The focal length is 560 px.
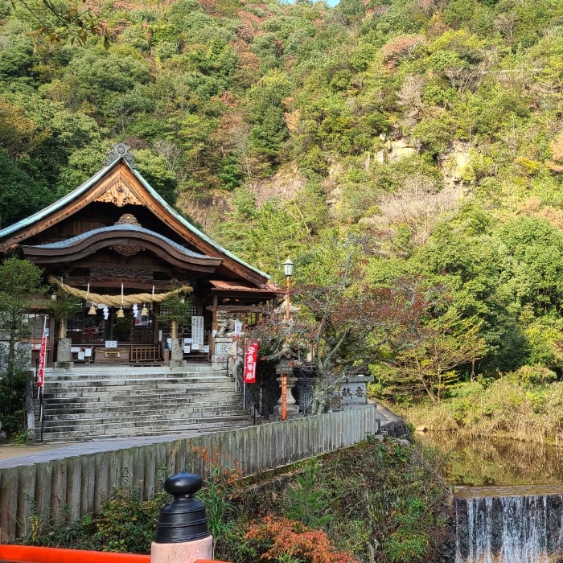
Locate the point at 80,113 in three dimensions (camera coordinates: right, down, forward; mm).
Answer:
(-13122, -10922, 36344)

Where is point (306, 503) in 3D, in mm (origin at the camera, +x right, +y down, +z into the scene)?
(398, 3490, 8758)

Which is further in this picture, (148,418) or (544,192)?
(544,192)

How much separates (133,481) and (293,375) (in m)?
8.62

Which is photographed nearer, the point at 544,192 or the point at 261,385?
the point at 261,385

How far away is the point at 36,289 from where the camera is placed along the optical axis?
14.4 metres

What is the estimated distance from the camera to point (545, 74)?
138 feet

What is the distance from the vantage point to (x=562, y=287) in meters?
27.6

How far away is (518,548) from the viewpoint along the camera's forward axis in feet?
45.0

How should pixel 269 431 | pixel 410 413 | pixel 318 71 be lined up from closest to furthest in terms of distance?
1. pixel 269 431
2. pixel 410 413
3. pixel 318 71

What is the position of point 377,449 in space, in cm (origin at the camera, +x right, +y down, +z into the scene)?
(229, 399, 1328)

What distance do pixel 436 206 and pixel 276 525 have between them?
2644 cm

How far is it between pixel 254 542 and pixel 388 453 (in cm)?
601

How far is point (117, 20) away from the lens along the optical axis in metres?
61.7

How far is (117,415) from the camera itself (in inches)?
561

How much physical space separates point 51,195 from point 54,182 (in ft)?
10.3

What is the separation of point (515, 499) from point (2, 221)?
25280 millimetres

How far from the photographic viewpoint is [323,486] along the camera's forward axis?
10648mm

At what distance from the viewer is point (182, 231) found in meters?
19.9

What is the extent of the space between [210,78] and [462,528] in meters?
52.6

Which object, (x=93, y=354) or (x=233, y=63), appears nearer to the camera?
(x=93, y=354)

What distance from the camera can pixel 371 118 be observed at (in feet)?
144

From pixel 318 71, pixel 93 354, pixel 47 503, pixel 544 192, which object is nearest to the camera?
pixel 47 503
